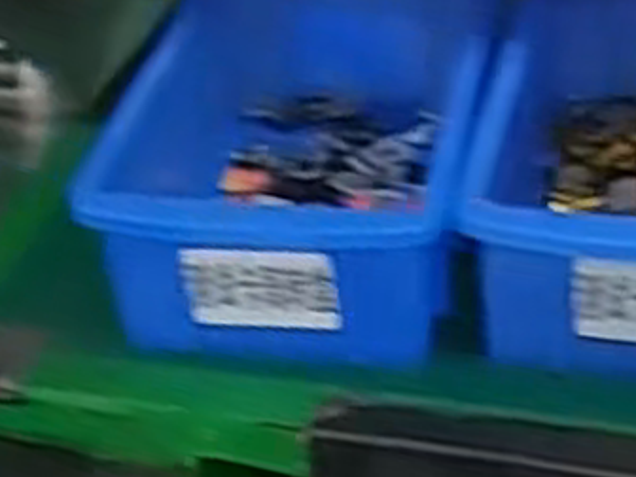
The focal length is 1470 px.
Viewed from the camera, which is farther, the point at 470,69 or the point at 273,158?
the point at 273,158

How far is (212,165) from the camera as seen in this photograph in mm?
460

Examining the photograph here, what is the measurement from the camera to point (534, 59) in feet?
1.53

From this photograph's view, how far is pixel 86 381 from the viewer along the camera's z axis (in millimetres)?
398

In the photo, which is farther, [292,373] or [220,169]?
[220,169]

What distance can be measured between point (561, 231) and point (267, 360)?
0.290 ft

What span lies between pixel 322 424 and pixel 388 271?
42 mm

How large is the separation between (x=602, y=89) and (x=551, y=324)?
124 mm

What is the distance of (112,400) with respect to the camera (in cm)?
39.5

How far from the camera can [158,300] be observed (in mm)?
394

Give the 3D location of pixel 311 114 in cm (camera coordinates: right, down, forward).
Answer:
(-0.2, -4.1, 48.5)

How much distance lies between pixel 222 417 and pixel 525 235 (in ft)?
0.31

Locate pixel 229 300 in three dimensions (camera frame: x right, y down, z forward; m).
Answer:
(-0.023, 0.016, 0.387)

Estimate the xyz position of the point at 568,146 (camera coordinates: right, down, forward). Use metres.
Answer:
(0.077, -0.028, 0.450)

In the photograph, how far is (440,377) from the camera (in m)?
0.39

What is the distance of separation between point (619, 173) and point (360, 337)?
9.7cm

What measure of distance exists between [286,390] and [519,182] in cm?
10.7

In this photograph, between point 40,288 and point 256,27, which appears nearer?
point 40,288

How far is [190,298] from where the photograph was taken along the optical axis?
1.272 ft

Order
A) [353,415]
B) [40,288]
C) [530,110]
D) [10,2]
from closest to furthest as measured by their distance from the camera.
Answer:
[353,415]
[40,288]
[530,110]
[10,2]

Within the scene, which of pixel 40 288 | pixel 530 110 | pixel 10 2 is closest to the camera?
pixel 40 288

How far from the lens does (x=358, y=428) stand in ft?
1.22

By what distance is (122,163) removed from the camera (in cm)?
39.2
